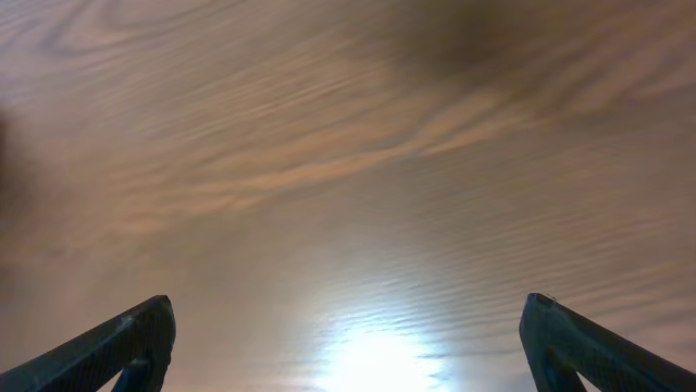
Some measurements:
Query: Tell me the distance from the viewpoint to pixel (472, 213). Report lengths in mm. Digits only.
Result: 281
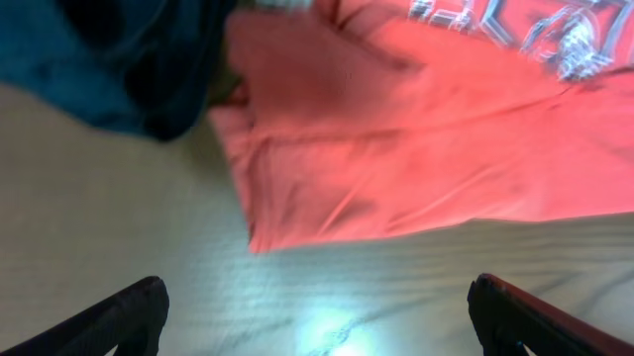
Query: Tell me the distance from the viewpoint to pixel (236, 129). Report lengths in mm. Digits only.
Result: 208
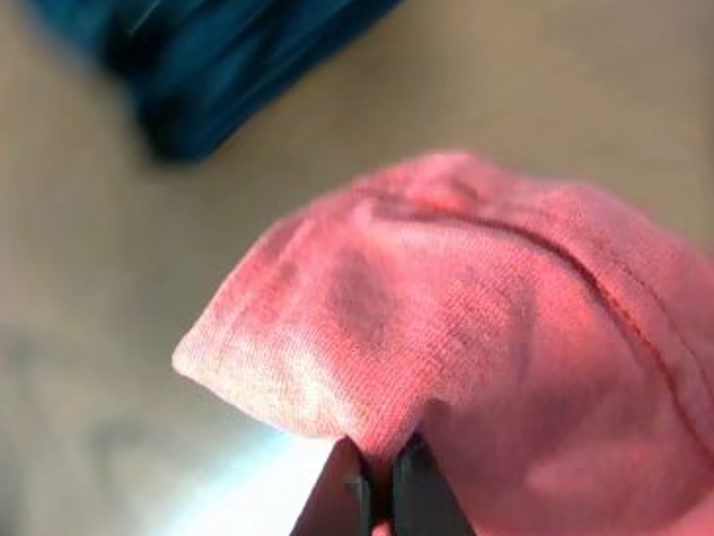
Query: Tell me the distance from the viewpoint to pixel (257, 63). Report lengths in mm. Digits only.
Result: 380
